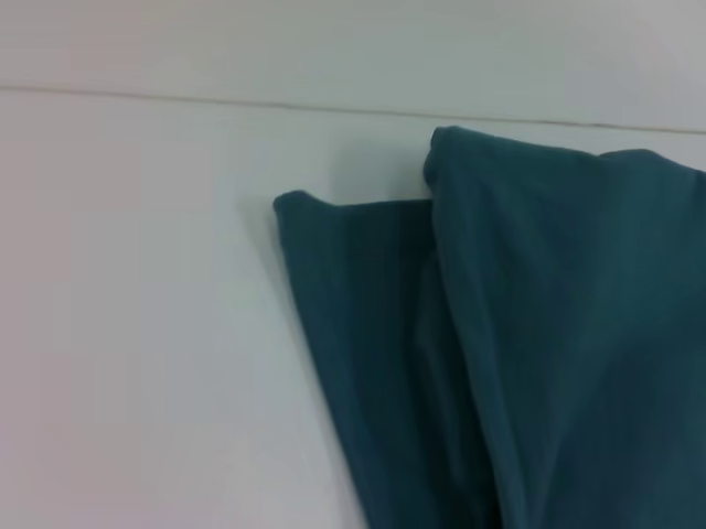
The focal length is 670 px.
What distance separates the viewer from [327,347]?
229 mm

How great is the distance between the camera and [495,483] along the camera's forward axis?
0.21 metres

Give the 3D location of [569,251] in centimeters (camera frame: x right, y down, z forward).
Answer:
(9.6, -0.7, 29.0)

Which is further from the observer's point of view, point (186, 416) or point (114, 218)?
point (114, 218)

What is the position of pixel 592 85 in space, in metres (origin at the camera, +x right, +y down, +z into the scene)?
(0.138, -0.103, 0.379)

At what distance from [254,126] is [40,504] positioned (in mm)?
168

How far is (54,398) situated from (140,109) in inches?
5.08

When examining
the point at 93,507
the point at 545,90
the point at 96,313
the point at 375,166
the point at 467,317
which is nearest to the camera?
the point at 93,507

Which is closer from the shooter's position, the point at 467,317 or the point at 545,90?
the point at 467,317

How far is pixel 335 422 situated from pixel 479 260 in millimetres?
95

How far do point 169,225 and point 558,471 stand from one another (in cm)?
15.9

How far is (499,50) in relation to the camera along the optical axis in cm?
37.5

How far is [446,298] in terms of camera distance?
10.00 inches

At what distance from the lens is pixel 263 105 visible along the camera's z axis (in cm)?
29.6

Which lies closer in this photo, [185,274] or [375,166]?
[185,274]

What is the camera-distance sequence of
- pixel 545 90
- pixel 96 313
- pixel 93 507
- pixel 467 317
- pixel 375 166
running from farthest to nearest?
pixel 545 90 > pixel 375 166 > pixel 467 317 > pixel 96 313 > pixel 93 507

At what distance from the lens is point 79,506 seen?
0.18 metres

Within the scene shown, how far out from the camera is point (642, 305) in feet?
0.93

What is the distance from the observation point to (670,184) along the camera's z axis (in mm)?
340

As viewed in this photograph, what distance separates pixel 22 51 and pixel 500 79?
0.750 feet

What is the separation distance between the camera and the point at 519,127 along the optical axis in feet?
1.10

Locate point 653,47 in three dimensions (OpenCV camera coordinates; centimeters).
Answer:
(19.3, -13.8, 42.5)

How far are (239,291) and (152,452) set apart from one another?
0.206 feet
